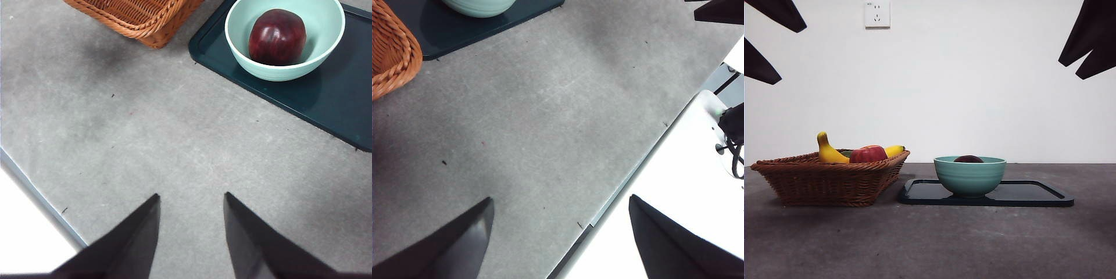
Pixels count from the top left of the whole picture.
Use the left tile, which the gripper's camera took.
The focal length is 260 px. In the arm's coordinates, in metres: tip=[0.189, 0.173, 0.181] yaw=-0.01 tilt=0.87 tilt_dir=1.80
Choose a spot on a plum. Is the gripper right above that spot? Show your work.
Plum: at (277, 36)
Where the gripper would land: (232, 238)
Offset right in the image ≈ 0.066 m
Offset up in the image ≈ 0.190 m
Image right, in the arm's axes = (cos(yaw), sin(yaw)) = (cos(-0.01), sin(-0.01)) = (1.000, -0.010)
Image up, in the arm's axes = (-sin(yaw), cos(yaw)) = (0.010, 1.000)
Move = offset right × image right + offset up × image up = 0.066 × (1.000, -0.010) + 0.190 × (0.010, 1.000) = (0.068, 0.189) m
Target = tip + move = (0.189, 0.173) + (0.068, 0.189) = (0.257, 0.362) m
Length of the move = √(0.068² + 0.189²) = 0.201 m
Lined up (within 0.02 m)? 0.201 ≥ 0.02, so no
